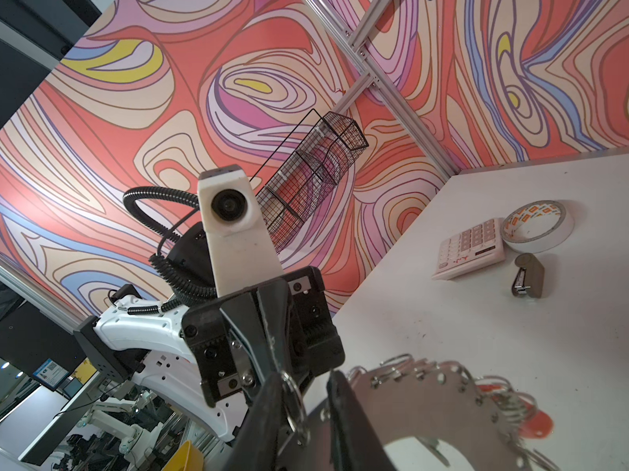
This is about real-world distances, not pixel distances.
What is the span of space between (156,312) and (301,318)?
27.7 centimetres

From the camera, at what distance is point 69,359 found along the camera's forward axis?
0.763 meters

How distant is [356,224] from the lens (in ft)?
2.674

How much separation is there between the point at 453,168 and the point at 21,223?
46.55 inches

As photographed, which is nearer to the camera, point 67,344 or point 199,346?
point 199,346

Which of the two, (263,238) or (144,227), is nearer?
(263,238)

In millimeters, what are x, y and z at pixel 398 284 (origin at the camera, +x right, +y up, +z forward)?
(200, -111, 645)

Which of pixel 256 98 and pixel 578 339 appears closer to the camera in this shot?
pixel 578 339

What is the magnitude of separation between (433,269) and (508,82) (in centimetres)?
37.4

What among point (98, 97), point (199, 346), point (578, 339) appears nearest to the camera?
point (199, 346)

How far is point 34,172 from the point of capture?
62.0 cm

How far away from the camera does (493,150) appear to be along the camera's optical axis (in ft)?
2.232

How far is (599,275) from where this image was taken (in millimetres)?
352

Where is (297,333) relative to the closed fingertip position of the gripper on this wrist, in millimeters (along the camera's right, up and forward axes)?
(-6, -10, 79)

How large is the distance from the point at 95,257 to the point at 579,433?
3.089ft

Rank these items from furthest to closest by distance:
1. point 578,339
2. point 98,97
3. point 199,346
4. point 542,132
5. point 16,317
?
point 16,317 → point 98,97 → point 542,132 → point 578,339 → point 199,346

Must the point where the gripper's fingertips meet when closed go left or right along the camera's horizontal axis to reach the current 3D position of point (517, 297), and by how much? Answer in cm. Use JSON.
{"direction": "right", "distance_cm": 30.7}

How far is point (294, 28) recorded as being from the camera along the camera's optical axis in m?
0.716

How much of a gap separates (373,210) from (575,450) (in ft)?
2.025

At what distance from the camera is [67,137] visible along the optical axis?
0.628m

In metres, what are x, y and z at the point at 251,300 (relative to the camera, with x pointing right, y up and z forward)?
(-0.038, -0.037, 0.158)

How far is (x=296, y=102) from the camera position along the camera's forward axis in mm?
737

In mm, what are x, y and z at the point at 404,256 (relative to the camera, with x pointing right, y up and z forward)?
(236, -51, 711)

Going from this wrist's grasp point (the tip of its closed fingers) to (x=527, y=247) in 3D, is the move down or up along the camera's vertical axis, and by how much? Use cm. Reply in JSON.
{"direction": "up", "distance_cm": 3.2}

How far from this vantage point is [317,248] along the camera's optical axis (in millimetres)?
802

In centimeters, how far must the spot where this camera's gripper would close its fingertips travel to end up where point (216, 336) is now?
9.3

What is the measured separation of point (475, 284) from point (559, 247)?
12.6 centimetres
